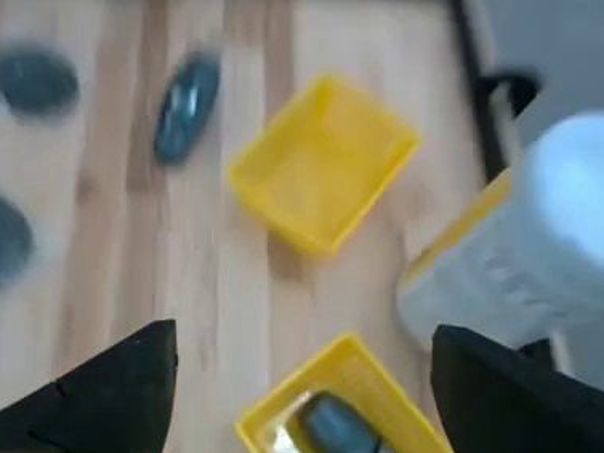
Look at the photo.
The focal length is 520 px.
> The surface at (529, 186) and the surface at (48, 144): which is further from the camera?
the surface at (48, 144)
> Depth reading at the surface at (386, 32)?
633 millimeters
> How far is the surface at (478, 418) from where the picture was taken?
88 millimeters
